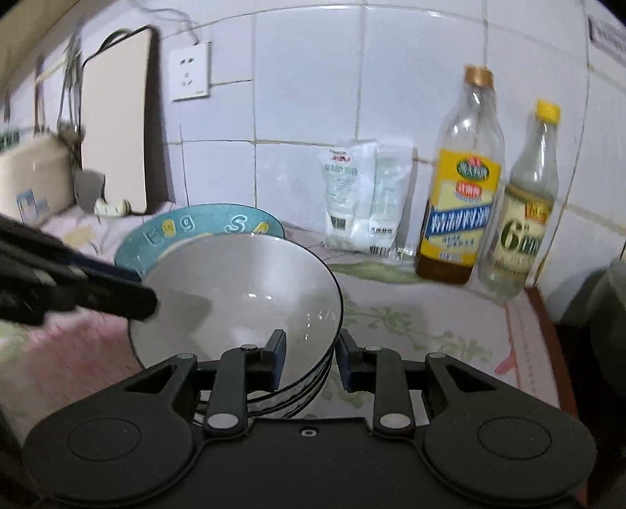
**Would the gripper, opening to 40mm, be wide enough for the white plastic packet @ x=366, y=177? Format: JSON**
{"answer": false}

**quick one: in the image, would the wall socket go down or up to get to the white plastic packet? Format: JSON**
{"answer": "down"}

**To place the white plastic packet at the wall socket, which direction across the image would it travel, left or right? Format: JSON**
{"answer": "left"}

